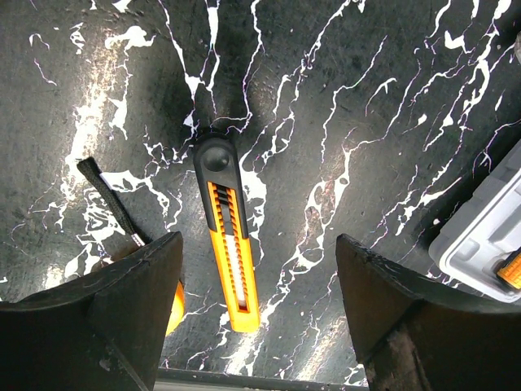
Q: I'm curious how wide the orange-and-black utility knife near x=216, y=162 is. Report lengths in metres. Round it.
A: 0.02 m.
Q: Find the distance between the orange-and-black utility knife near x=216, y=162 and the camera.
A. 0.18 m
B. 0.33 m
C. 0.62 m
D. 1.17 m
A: A
